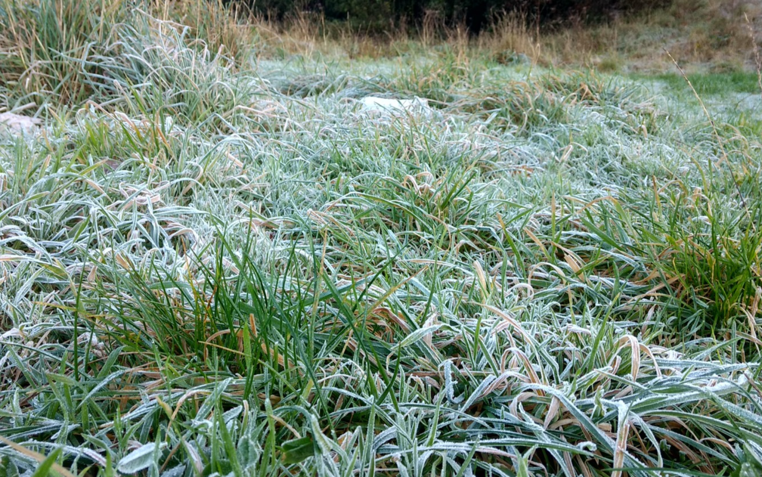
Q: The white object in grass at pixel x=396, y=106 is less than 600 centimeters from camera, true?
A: Yes
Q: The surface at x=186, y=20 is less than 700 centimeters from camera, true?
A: Yes
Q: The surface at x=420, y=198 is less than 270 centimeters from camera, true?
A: Yes
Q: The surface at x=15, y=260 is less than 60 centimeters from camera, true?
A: No
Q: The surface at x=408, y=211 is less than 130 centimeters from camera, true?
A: No
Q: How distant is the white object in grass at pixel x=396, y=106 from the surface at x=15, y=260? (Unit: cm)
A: 160.5 centimeters
